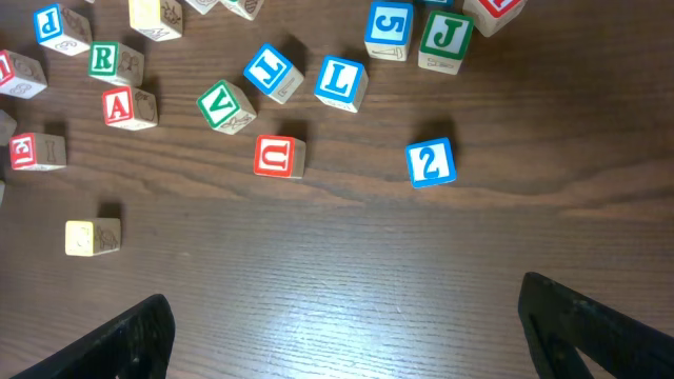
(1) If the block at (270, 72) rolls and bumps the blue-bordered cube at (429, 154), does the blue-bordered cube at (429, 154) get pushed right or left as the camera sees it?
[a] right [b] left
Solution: a
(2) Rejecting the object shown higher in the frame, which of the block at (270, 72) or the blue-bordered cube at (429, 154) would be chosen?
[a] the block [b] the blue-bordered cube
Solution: b
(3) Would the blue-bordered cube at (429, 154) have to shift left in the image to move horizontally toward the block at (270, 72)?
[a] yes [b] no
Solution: a
